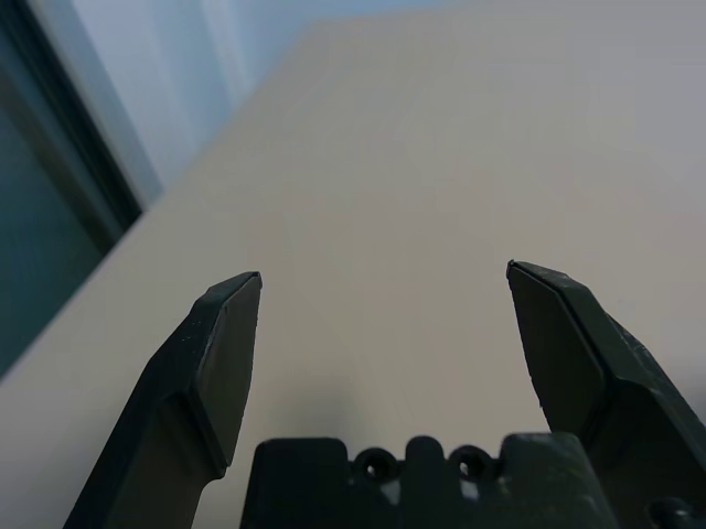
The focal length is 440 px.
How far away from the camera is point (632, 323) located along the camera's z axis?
0.769 ft

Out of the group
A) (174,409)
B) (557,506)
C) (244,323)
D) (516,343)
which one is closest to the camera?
(557,506)

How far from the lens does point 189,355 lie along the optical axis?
3.26 inches

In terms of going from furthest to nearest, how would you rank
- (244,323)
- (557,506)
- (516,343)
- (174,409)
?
1. (516,343)
2. (244,323)
3. (174,409)
4. (557,506)

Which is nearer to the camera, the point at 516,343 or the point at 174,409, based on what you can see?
the point at 174,409

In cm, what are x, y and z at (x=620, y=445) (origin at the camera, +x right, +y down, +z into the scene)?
(4.8, 3.3, 7.7)

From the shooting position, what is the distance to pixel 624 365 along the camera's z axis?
77mm

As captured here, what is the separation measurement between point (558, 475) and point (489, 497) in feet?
0.034

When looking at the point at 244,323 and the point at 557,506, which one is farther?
the point at 244,323

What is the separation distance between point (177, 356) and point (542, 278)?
0.278 feet

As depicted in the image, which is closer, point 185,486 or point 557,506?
point 557,506

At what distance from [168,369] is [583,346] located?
0.261 feet

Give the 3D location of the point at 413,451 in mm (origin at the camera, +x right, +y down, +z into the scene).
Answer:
(8, 26, 61)

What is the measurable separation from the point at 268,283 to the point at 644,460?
25.8 cm

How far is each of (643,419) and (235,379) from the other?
8.0 cm

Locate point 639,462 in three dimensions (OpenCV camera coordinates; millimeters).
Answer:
(49, 34, 73)

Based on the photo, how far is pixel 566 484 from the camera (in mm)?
55

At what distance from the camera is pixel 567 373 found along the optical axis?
9.0 cm

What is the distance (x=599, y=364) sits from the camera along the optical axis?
0.080 metres

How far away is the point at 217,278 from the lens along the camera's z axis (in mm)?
316

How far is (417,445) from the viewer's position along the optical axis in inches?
2.41

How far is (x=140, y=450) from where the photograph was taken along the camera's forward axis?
2.64 inches
